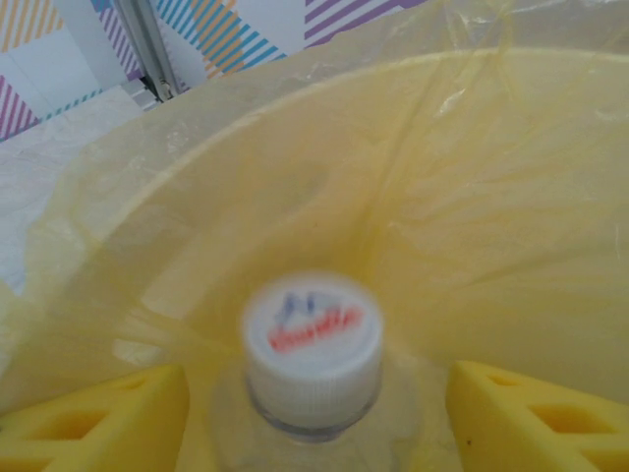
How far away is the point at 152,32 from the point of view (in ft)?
1.596

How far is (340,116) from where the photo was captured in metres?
0.115

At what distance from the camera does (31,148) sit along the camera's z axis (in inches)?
18.15

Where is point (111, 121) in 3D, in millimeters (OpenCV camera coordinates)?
(-251, -147, 485)

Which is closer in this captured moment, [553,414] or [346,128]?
[553,414]

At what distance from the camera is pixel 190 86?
53.2 cm

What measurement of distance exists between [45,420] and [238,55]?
37.5 centimetres

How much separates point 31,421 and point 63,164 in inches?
18.55

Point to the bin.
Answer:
(472, 177)

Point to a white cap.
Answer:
(313, 344)

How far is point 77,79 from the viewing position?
494mm

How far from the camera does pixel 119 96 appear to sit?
0.505 meters

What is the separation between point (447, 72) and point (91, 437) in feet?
0.411

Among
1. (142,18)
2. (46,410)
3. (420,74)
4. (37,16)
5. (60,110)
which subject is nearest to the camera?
(46,410)

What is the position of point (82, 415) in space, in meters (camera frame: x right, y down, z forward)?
(-0.042, 0.033, 0.070)

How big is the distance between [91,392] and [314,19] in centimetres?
26.3

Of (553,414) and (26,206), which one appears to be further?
(26,206)

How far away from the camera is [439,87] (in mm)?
113

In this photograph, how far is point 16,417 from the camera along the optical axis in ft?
0.215
